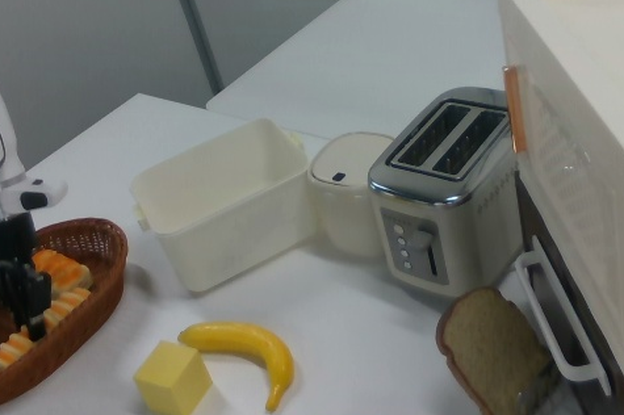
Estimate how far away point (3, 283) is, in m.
1.074
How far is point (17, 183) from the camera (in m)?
1.033
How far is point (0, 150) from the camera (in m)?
0.982
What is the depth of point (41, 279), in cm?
103.7
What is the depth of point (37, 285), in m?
1.031
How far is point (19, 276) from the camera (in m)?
1.048
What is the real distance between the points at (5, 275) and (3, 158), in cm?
17.2
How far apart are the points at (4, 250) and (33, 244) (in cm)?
3.9
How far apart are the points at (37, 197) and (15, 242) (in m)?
0.069
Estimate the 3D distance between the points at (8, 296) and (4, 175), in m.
0.181
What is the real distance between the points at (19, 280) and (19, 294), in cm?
2.1
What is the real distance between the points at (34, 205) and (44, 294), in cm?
12.1
